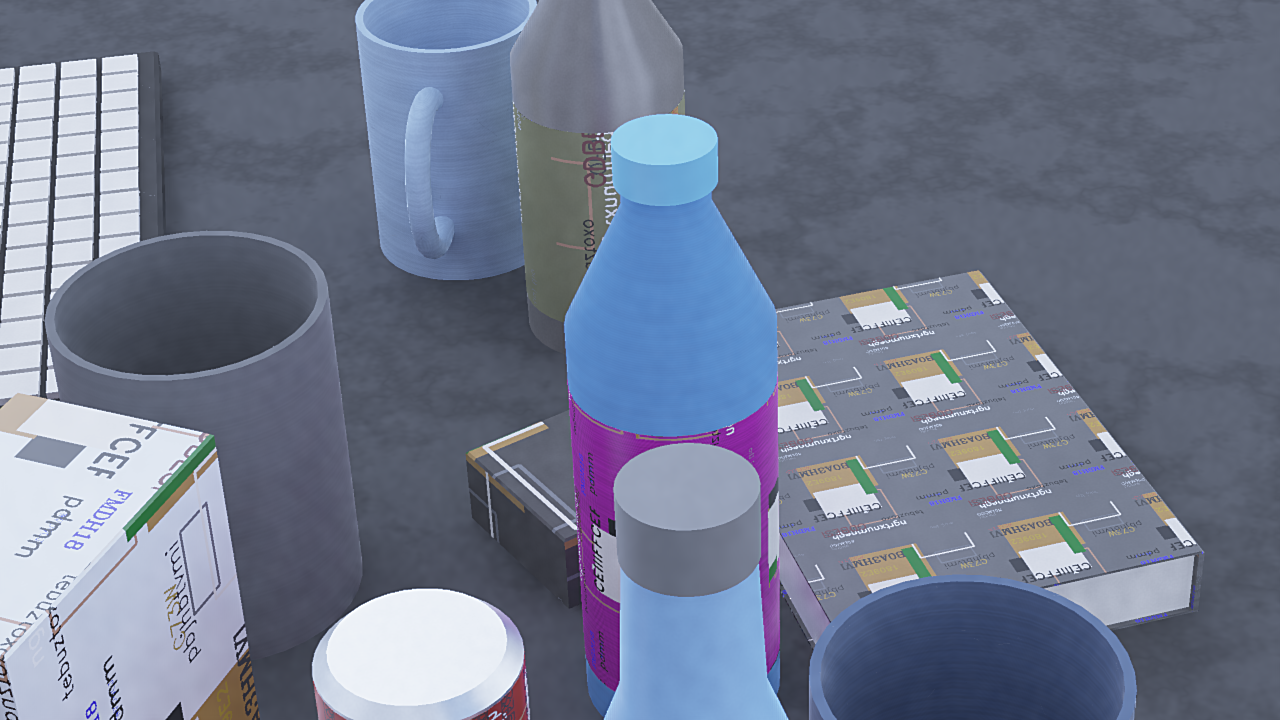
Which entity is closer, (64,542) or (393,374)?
(64,542)

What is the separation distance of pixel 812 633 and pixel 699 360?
5.92 inches

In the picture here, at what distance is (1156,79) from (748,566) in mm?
694

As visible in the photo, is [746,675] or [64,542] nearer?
[746,675]

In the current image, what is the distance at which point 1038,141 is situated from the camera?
3.602ft

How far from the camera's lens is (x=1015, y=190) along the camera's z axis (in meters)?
1.062

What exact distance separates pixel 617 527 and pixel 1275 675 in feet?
1.193

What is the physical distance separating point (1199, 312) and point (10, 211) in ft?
1.618

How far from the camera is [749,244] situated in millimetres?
1033

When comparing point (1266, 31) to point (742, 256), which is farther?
point (1266, 31)

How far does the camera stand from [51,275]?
1.006m

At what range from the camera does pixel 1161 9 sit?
47.38 inches

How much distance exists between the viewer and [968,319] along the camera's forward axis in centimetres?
93.2

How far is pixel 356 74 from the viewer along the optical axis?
1.178 meters

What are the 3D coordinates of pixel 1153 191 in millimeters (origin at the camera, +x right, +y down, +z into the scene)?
(219, -72, 1057)

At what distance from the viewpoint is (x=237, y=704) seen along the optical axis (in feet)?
2.265

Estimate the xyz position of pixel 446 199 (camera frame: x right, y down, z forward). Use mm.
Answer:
(-78, -65, 997)
